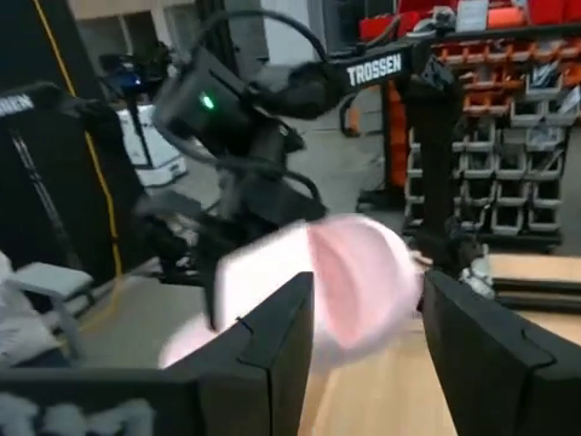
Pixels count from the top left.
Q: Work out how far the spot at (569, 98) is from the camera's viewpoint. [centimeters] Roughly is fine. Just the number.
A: 178
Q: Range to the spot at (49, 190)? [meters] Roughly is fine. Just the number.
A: 2.20
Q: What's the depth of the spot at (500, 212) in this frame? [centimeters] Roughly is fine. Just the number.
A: 217
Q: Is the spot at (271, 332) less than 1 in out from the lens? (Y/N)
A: N.
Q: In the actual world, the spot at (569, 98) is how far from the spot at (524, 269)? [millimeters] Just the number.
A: 1523
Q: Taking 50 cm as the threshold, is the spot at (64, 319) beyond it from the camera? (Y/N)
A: Y.
